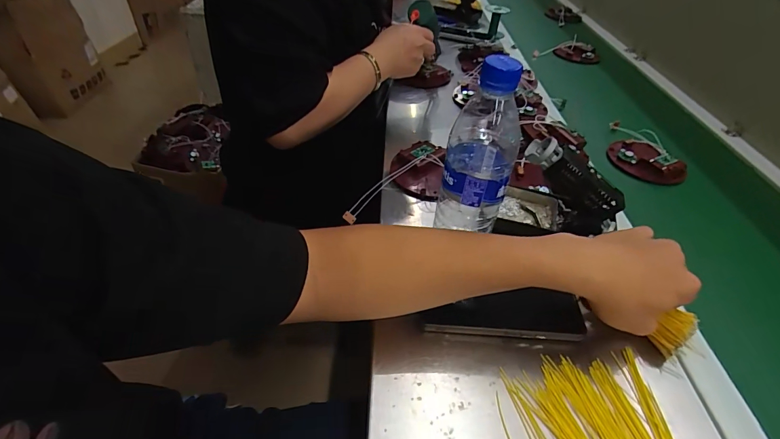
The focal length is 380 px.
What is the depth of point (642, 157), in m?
0.609
